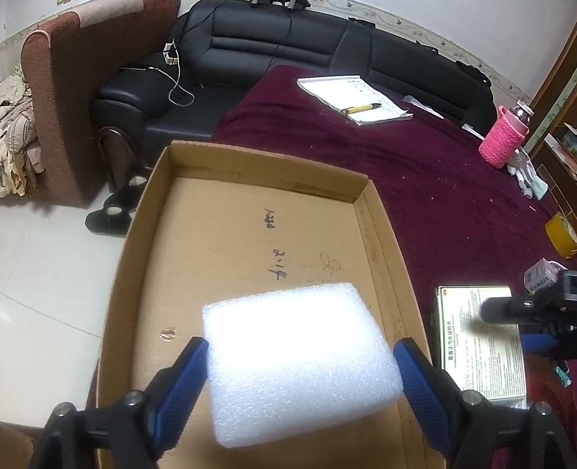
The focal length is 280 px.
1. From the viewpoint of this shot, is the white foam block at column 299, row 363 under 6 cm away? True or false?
False.
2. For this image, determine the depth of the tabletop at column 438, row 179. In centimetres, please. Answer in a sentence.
The tabletop at column 438, row 179 is at a depth of 39.1 cm.
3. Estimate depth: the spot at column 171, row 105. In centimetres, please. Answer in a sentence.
The camera is separated from the spot at column 171, row 105 by 103.1 cm.
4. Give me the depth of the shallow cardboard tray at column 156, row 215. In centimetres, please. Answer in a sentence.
Measured from the camera, the shallow cardboard tray at column 156, row 215 is 22.0 cm away.
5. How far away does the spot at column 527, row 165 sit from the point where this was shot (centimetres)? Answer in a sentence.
The camera's distance to the spot at column 527, row 165 comes out to 49.4 cm.
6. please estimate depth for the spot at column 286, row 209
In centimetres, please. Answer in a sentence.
Seen from the camera, the spot at column 286, row 209 lies at a depth of 26.5 cm.
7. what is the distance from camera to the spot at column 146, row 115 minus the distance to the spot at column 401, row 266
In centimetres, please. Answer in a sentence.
Along the optical axis, the spot at column 146, row 115 is offset behind the spot at column 401, row 266 by 73.1 cm.
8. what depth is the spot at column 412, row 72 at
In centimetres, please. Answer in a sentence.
The spot at column 412, row 72 appears at a camera distance of 119.3 cm.
